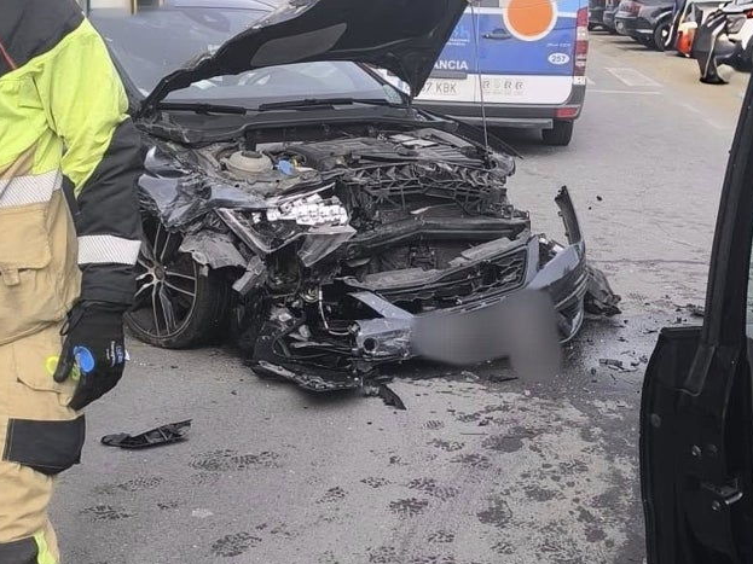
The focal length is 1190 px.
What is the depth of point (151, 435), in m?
4.47
